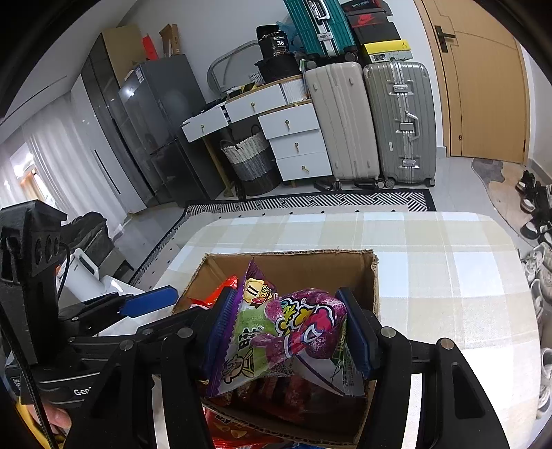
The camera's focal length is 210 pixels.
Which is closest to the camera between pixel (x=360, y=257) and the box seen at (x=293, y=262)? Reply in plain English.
I'd say pixel (x=360, y=257).
